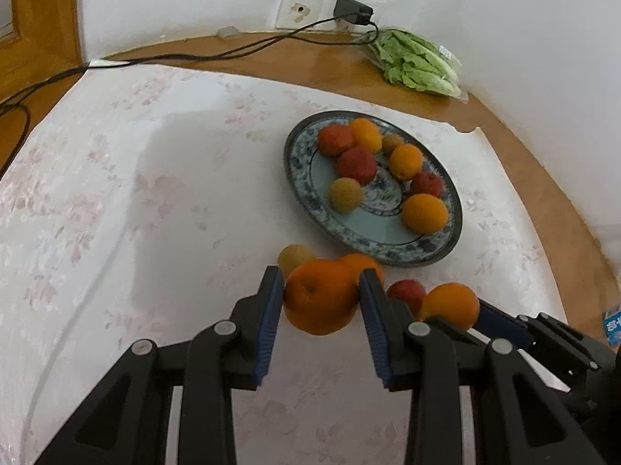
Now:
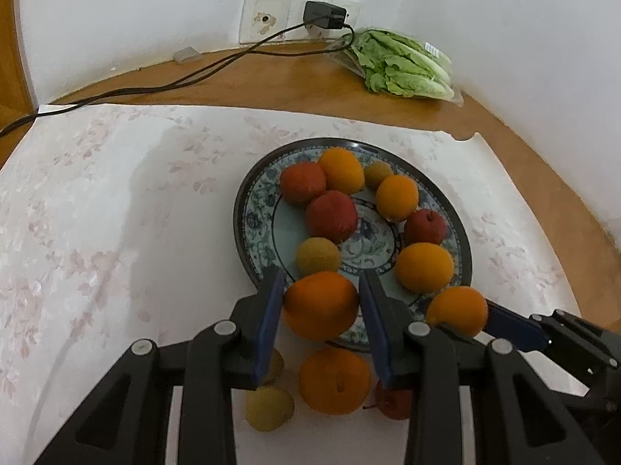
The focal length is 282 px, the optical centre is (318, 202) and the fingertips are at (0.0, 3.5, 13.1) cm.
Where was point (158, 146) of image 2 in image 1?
[212, 102]
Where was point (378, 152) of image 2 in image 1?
[394, 128]
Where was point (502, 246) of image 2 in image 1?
[490, 217]
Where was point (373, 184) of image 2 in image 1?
[388, 151]
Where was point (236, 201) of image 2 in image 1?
[285, 147]
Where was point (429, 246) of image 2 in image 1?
[429, 197]
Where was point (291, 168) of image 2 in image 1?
[328, 128]
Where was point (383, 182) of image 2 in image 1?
[396, 148]
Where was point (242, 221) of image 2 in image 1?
[289, 161]
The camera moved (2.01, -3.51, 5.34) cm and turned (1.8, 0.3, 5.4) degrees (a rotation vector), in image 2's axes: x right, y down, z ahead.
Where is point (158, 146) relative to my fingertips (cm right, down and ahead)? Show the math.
In image 1: (212, 102)
Lens distortion: too large to triangulate
Estimated depth ≈ 21.4 cm
Right of the camera ≈ -13.9 cm
Down from the camera ≈ -4.9 cm
Offset = (right, down, depth) - fingertips = (-13.9, -4.9, 21.4) - (0.0, 3.5, 13.1) = (-13.9, -8.4, 8.3) cm
Would closing now pinch that exact spot? no
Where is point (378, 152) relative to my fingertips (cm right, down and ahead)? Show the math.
In image 1: (394, 128)
Lens distortion: too large to triangulate
Estimated depth ≈ 24.6 cm
Right of the camera ≈ 5.5 cm
Down from the camera ≈ -4.5 cm
Offset = (right, down, depth) - fingertips = (5.5, -4.5, 24.6) - (0.0, 3.5, 13.1) = (5.5, -8.0, 11.5) cm
Would closing now pinch that exact spot? no
